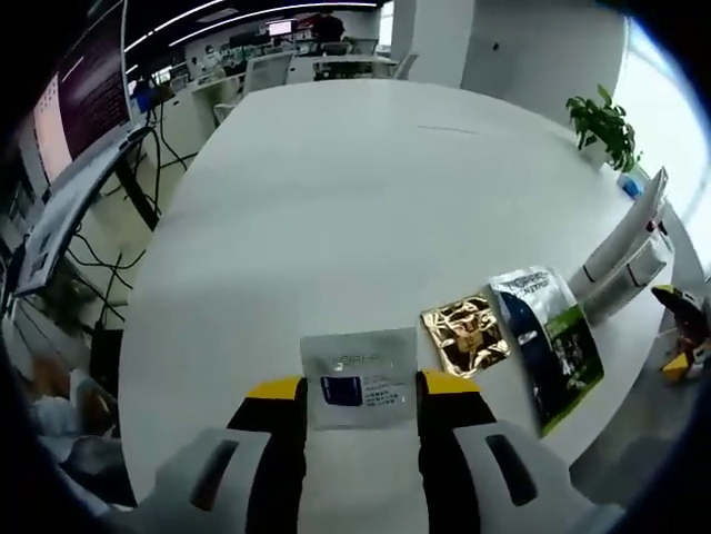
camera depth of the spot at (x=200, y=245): 222 mm
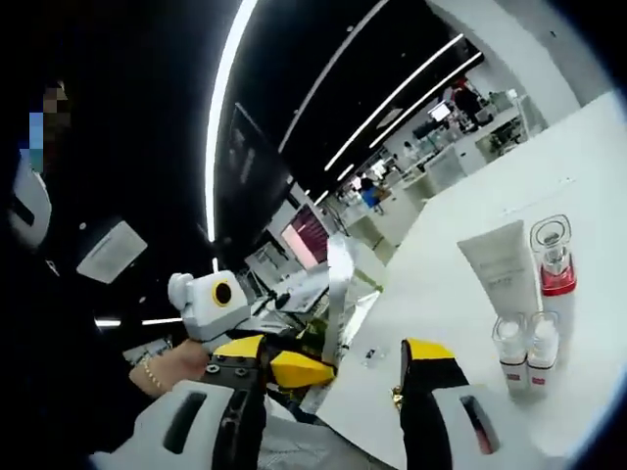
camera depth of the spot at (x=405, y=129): 4483 mm
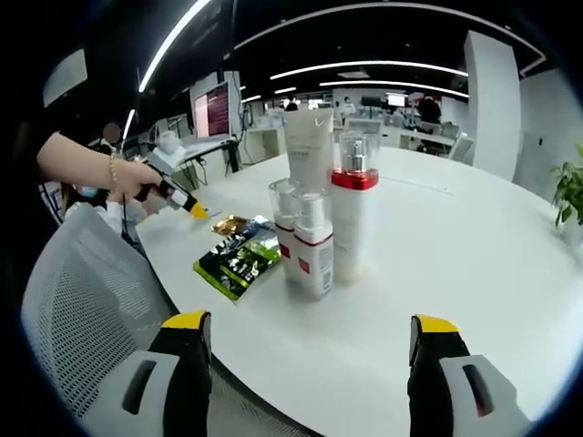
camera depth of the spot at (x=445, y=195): 410 mm
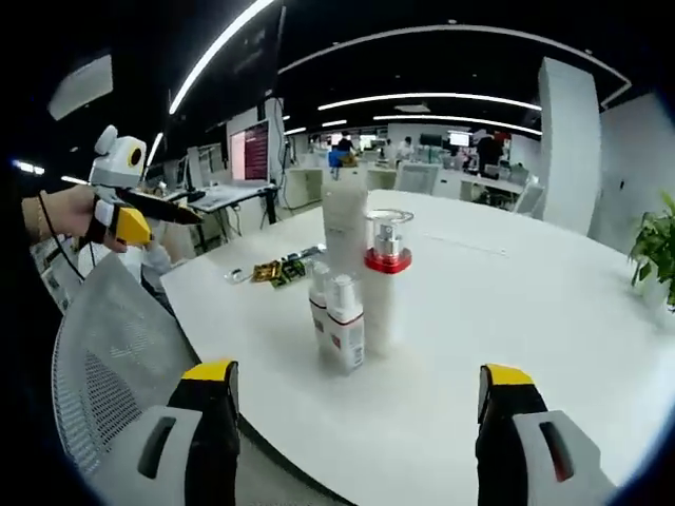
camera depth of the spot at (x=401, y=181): 1796 mm
